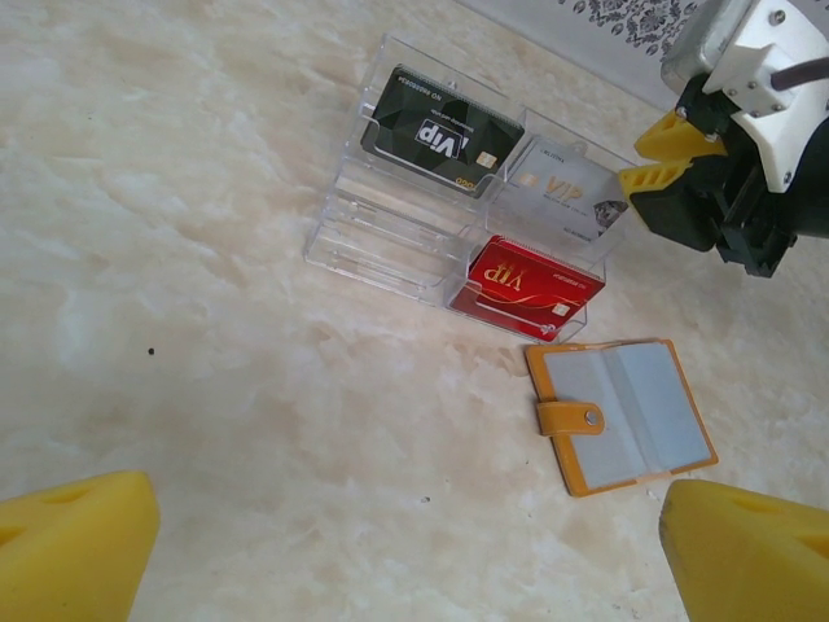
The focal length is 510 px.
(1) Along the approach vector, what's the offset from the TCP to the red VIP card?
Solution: 9.6 inches from the fingertips.
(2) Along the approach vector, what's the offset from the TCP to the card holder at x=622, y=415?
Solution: 8.9 inches from the fingertips.
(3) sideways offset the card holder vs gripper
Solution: Close to 6.0 inches right.
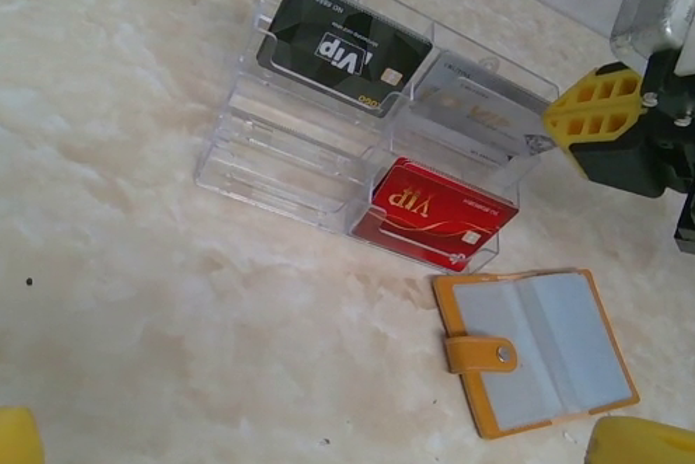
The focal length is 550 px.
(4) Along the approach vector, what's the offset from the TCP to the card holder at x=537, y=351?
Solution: 8.9 inches from the fingertips.
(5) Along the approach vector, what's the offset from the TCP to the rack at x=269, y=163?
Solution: 10.4 inches from the fingertips.
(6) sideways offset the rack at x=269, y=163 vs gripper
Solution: Close to 1.1 inches left.
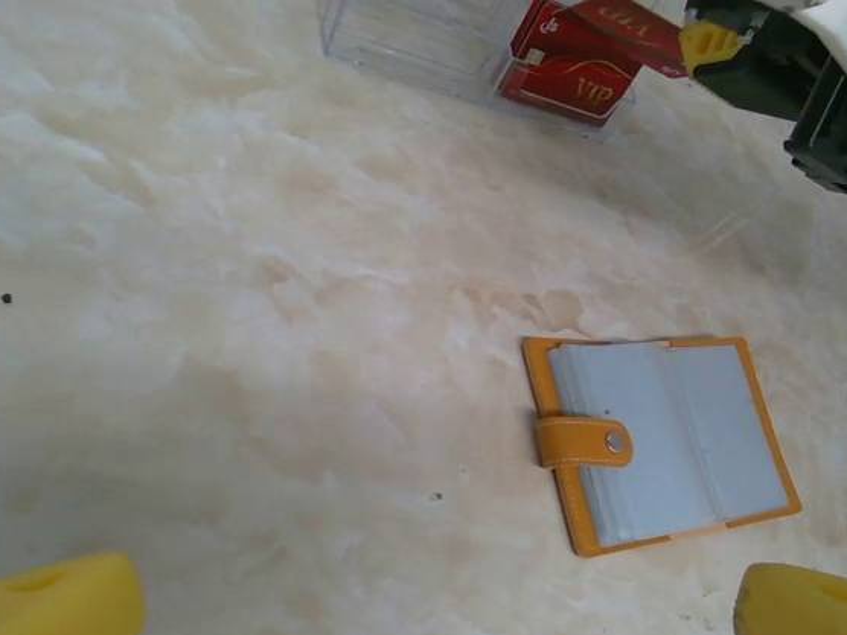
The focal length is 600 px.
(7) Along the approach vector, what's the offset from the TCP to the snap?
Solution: 6.0 inches from the fingertips.
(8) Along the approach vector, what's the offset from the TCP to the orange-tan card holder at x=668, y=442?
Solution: 7.2 inches from the fingertips.
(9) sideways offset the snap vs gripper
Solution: Close to 3.0 inches right.
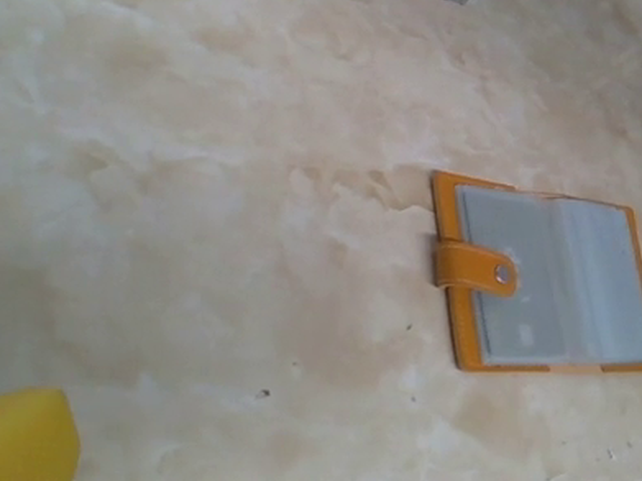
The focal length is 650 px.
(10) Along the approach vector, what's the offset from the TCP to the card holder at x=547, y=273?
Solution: 8.9 inches from the fingertips.
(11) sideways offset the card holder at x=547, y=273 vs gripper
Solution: Close to 3.2 inches right.
